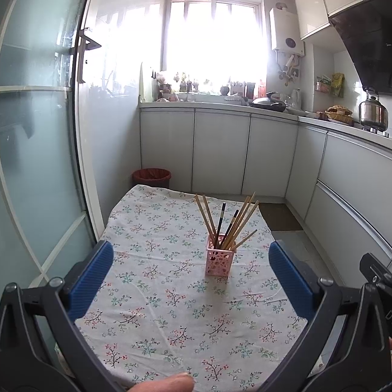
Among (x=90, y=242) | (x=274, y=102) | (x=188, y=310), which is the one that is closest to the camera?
(x=188, y=310)

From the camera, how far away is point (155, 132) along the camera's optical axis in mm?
1264

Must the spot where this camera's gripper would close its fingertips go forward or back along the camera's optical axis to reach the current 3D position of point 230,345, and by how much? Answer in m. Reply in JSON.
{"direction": "forward", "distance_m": 0.163}

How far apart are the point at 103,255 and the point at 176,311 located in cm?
37.0

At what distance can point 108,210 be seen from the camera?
864mm

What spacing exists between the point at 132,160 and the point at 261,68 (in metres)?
1.58

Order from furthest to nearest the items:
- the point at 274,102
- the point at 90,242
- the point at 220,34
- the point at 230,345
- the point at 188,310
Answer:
the point at 220,34 → the point at 274,102 → the point at 90,242 → the point at 188,310 → the point at 230,345

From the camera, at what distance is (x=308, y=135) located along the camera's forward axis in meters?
1.07

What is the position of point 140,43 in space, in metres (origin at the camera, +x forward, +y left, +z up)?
(0.922, 0.380, 1.064)

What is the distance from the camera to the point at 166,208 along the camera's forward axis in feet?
2.56

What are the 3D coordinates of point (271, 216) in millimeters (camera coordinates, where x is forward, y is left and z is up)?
(1344, -584, -163)

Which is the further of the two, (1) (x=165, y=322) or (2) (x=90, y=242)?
(2) (x=90, y=242)

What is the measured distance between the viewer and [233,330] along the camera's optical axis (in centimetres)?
33.0

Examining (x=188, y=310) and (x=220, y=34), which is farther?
(x=220, y=34)

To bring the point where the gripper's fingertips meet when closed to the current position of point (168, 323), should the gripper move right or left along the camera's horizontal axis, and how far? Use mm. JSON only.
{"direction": "left", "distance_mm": 55}

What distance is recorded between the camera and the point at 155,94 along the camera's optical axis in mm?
1466

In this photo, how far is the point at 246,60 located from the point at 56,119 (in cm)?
189.2

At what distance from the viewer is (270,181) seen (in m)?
1.42

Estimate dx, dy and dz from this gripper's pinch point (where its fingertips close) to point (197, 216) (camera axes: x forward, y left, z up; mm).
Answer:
(620, -10, -50)

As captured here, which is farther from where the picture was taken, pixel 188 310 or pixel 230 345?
pixel 188 310

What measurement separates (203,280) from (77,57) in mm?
688

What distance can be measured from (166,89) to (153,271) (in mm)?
1655

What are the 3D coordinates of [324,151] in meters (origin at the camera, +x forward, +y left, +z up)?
(0.902, -0.782, 0.264)

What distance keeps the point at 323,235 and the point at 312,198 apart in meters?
0.27

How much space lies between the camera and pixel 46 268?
28.4cm

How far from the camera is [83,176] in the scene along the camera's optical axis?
1.502 feet

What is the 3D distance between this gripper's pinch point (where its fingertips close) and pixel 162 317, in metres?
0.34
